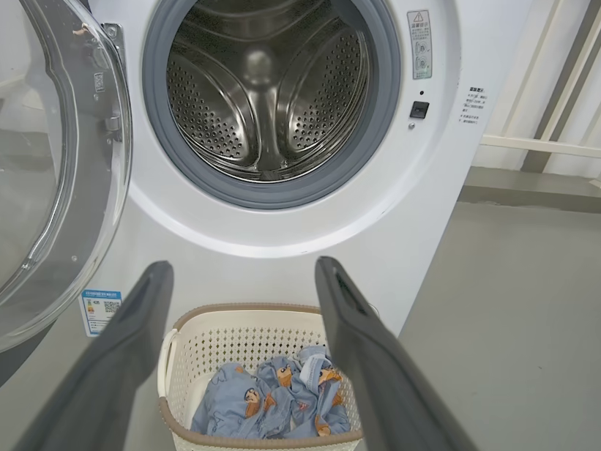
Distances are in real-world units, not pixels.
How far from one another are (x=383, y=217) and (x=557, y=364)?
20.52 inches

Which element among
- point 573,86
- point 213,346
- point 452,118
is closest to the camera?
point 452,118

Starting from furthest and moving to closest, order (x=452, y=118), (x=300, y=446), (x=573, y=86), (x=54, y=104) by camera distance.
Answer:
(x=573, y=86)
(x=452, y=118)
(x=300, y=446)
(x=54, y=104)

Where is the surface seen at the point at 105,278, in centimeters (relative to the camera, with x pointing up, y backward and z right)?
(-8.2, -52.1, -29.5)

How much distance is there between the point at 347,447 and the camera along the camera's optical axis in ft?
1.410

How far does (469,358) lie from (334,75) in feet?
2.014

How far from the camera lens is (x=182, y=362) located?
1.693ft

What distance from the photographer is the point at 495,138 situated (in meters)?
1.405

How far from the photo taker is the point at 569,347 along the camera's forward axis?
81.5 centimetres

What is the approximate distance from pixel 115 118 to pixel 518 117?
1533 mm

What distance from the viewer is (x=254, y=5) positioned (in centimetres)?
59.3

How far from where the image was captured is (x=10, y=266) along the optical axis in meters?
0.269

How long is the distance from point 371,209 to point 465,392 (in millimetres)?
373

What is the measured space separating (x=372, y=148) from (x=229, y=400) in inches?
15.46

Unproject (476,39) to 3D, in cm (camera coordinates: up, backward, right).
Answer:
(21.7, -43.5, 20.5)

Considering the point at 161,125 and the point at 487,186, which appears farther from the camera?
the point at 487,186

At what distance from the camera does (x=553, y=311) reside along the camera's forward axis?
0.918 m

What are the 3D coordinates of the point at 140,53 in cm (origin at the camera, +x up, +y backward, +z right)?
(19.7, -38.5, -18.3)

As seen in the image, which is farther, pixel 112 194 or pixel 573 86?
pixel 573 86

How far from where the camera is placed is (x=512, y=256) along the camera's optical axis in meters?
1.124

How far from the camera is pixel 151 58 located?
38.8cm

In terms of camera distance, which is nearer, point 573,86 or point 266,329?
point 266,329

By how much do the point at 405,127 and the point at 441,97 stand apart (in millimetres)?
55
